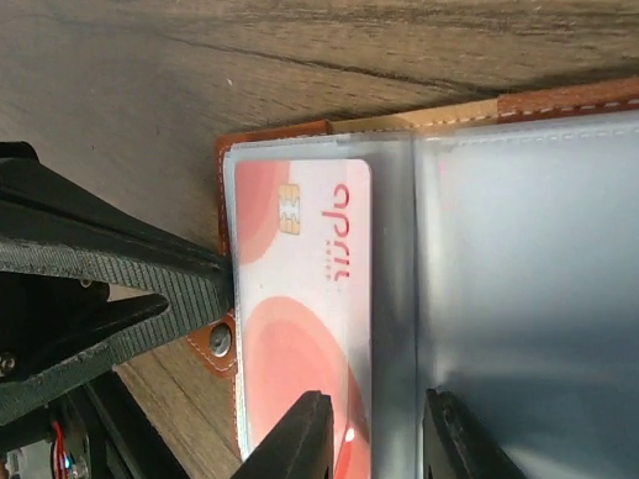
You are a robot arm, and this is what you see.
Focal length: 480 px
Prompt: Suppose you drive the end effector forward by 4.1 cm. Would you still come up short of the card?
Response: nope

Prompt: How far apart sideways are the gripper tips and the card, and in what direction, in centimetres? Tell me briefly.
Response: My estimate is 1.8 cm to the left.

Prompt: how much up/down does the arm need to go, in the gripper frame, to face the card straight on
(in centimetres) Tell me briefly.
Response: Shift 3.3 cm up to line up.

